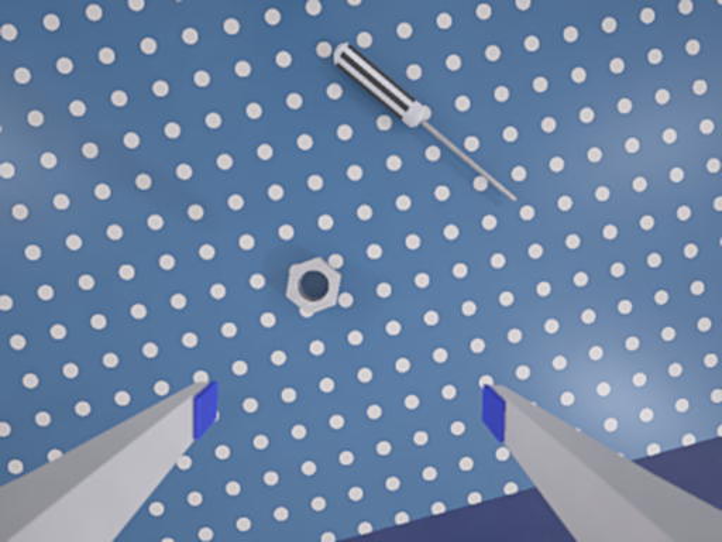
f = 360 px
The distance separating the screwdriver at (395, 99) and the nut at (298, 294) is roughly 138 millimetres.
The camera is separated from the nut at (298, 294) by 230 millimetres.
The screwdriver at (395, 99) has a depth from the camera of 226 millimetres.
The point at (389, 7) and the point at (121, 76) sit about 181 millimetres from each other.
